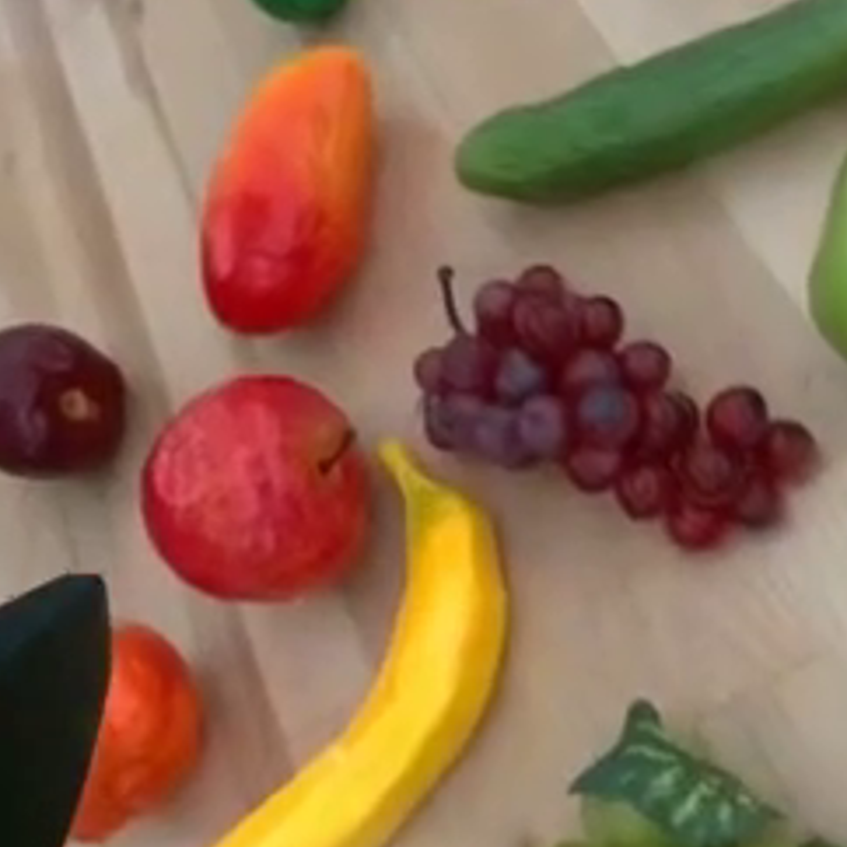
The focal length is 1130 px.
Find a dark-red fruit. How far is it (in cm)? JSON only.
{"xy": [29, 386], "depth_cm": 46.3}
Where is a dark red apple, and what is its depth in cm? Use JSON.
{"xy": [253, 474], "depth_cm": 36.8}
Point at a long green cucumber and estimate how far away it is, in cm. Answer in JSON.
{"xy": [652, 117], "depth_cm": 37.4}
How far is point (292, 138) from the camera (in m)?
0.433
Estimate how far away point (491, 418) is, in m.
0.359
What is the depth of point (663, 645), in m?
0.353
